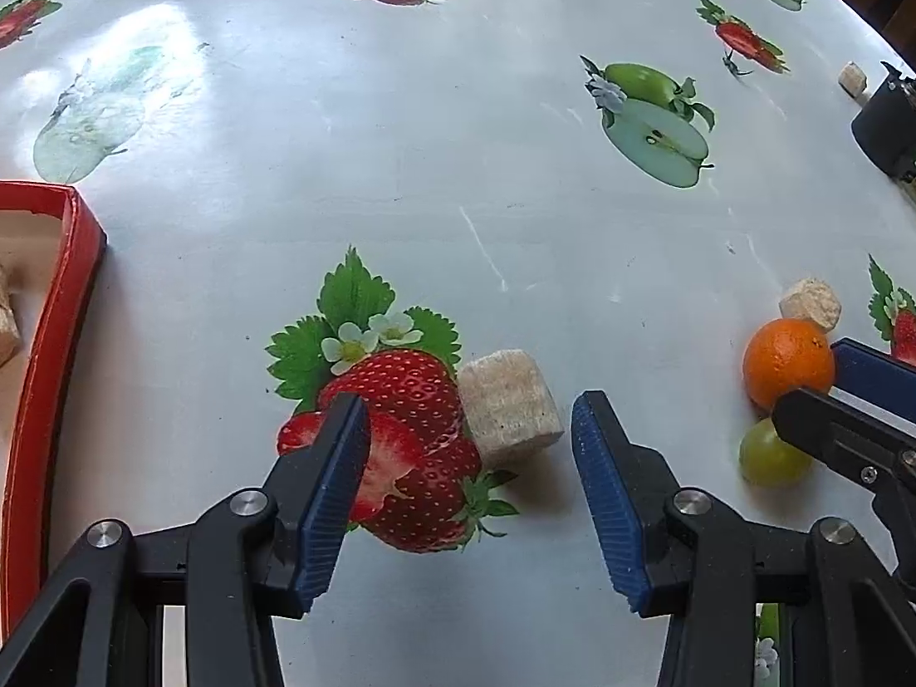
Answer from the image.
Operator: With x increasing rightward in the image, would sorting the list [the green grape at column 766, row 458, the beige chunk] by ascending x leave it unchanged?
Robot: no
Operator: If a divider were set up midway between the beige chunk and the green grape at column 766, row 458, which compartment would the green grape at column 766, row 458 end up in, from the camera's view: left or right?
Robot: right
